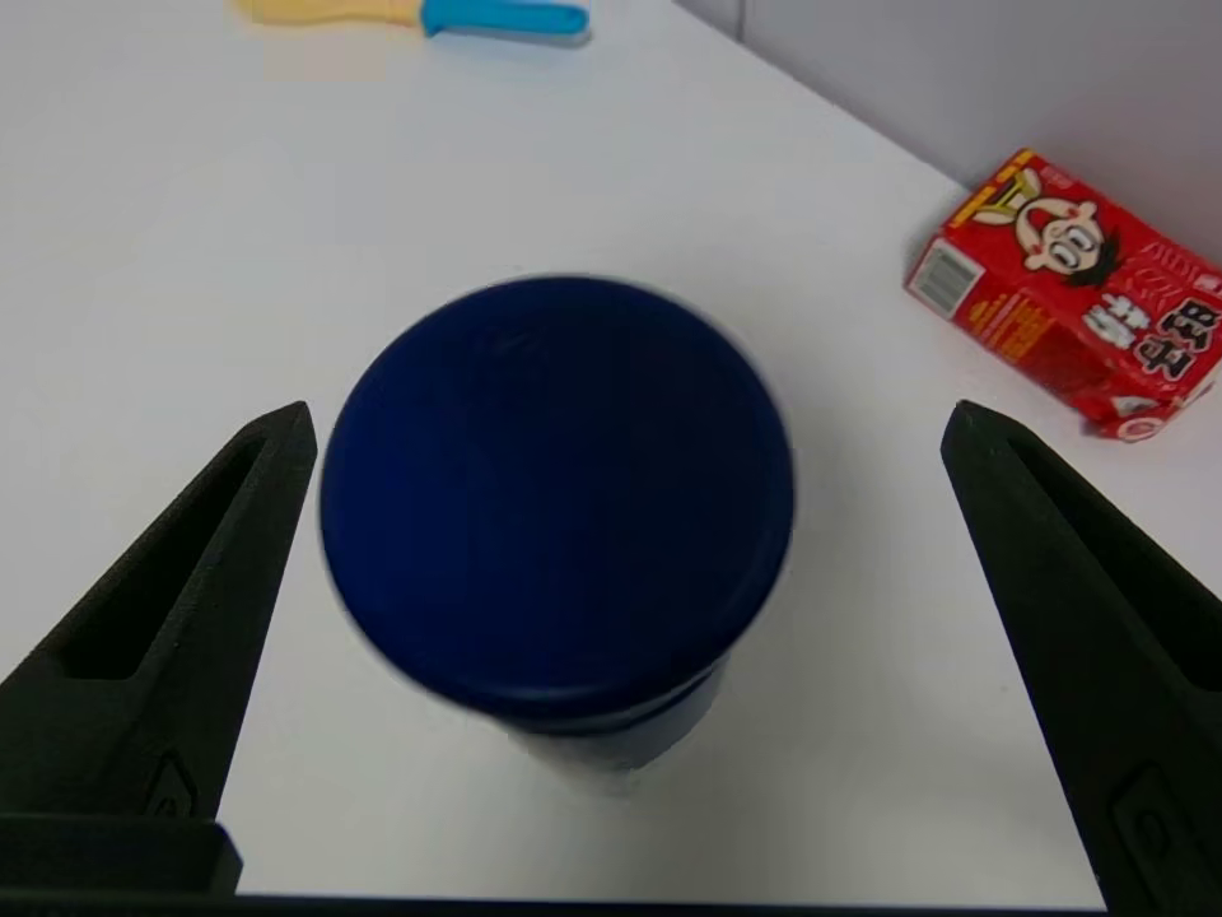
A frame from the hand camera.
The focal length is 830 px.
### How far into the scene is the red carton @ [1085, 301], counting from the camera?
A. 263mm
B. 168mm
A.

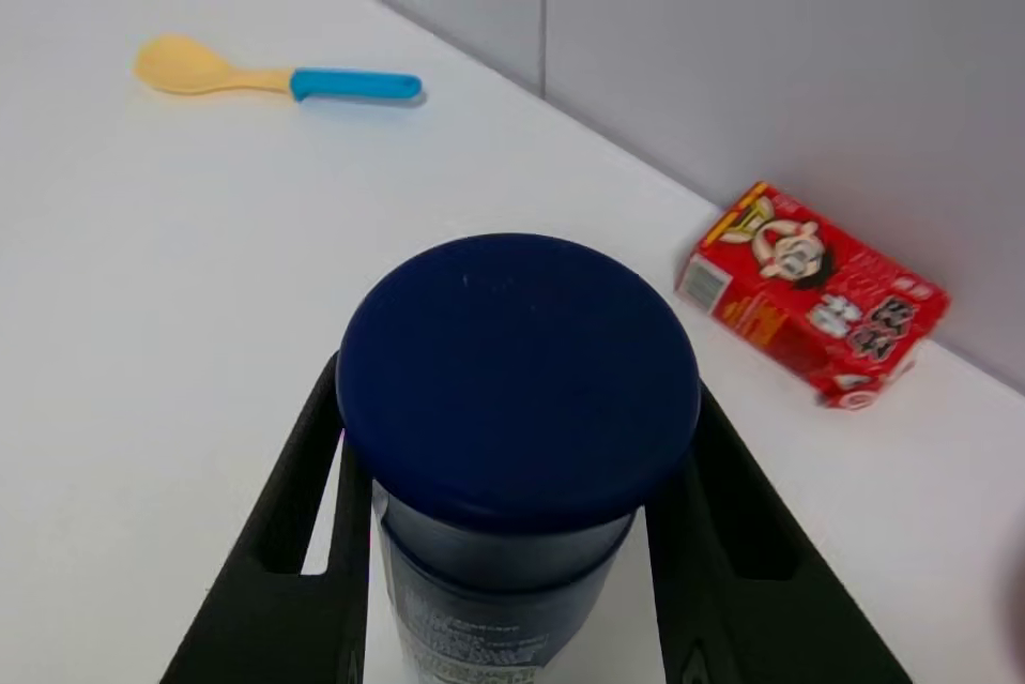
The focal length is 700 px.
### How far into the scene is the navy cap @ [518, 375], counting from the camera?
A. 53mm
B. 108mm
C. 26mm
B.

